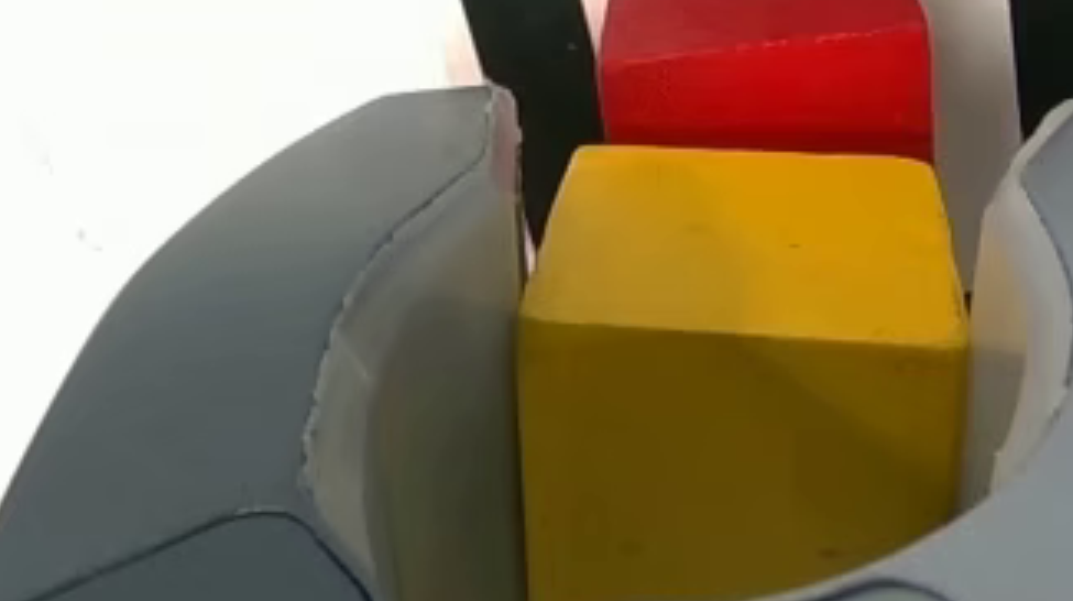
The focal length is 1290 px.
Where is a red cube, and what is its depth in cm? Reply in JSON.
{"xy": [784, 44], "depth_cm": 15.7}
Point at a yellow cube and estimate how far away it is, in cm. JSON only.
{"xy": [698, 358], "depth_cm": 11.4}
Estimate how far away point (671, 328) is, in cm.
11.4
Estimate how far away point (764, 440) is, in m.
0.12
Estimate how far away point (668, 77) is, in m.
0.16
